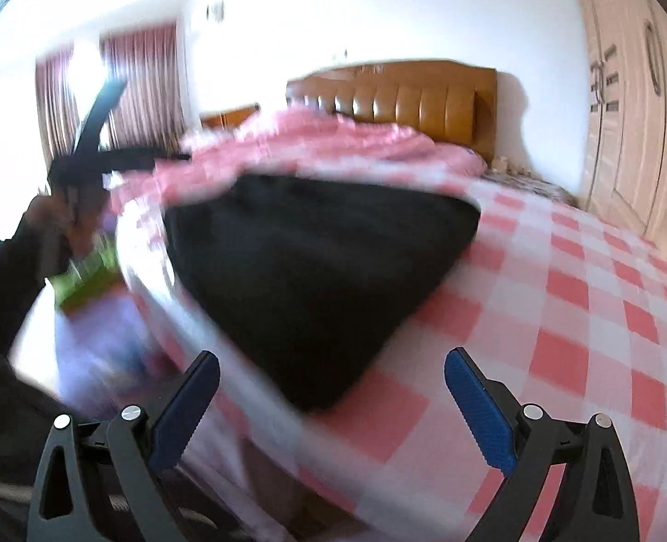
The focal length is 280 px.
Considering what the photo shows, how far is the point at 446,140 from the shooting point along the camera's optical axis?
1.457 m

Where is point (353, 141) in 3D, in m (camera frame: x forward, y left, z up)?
(1.240, -0.096, 0.613)

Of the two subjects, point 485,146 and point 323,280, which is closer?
point 323,280

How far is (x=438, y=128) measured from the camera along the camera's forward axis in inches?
57.46

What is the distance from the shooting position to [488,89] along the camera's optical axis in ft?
3.931

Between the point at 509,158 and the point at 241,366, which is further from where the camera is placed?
the point at 509,158

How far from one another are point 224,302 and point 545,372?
24.0 cm

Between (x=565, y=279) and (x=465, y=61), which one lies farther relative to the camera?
(x=465, y=61)

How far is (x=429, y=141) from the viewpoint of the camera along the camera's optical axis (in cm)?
129.3

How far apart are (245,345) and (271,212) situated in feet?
0.492

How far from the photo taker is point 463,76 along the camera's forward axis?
1254 millimetres

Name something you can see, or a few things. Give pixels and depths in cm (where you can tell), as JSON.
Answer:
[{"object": "pants", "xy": [313, 283], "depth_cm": 18.0}, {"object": "pink-and-white checked sheet", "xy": [584, 315]}]

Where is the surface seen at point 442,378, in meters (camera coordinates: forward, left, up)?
(0.171, -0.073, -0.072)

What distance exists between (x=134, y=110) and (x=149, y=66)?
712 millimetres

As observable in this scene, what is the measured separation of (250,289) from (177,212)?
175 millimetres

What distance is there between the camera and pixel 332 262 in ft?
0.647

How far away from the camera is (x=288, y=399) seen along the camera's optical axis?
150mm

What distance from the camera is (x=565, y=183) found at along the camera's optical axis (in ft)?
4.019
